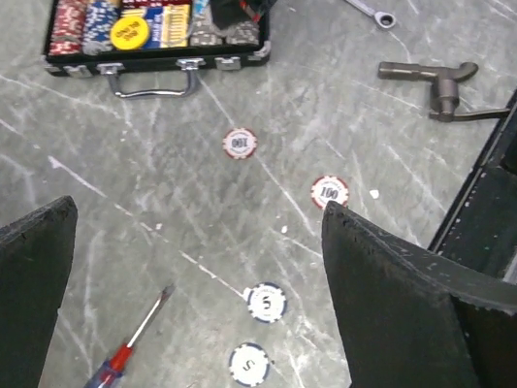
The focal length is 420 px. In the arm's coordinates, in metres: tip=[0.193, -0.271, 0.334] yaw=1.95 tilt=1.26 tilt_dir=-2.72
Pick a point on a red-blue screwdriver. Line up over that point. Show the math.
Red-blue screwdriver: at (127, 348)
Spot straight below the gripper: (250, 284)
Gap right in the picture ≈ -0.127 m
Gap up in the picture ≈ -0.066 m
Picture right, in the arm's axes = (cos(yaw), sin(yaw)) = (cos(1.95), sin(1.95)) = (-0.370, 0.929)
Picture up, in the arm's axes = (-sin(yaw), cos(yaw)) = (-0.929, -0.370)
Move = gap right * picture right + gap up * picture up = -0.127 * (-0.370, 0.929) + (-0.066) * (-0.929, -0.370) = (0.108, -0.094) m
Target = tip + move = (0.193, -0.271) + (0.108, -0.094) = (0.301, -0.365) m
Distance to move = sqrt(0.108^2 + (-0.094)^2) = 0.143 m
Lined up to begin with (within 0.02 m)? 0.143 >= 0.02, so no
